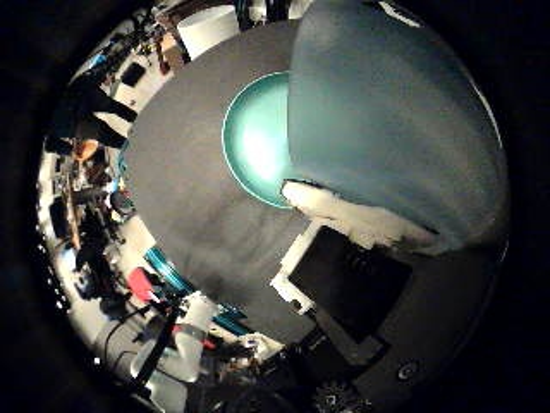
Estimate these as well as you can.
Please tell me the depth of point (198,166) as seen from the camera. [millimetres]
236 mm
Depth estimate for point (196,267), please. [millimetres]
270 mm
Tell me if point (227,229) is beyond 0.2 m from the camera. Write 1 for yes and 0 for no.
1
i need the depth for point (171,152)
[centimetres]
23.3 cm
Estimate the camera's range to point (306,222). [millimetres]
243 mm
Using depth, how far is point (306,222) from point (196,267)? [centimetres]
27.4 cm
